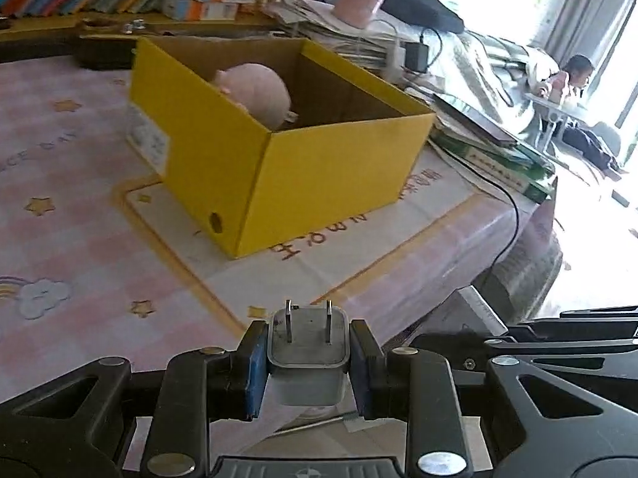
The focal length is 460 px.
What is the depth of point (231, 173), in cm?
33.4
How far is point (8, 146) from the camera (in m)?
0.39
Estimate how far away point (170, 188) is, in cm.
40.8
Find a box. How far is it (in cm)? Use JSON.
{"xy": [259, 188], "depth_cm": 32.5}
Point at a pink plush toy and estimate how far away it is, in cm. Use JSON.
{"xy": [252, 85], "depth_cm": 41.5}
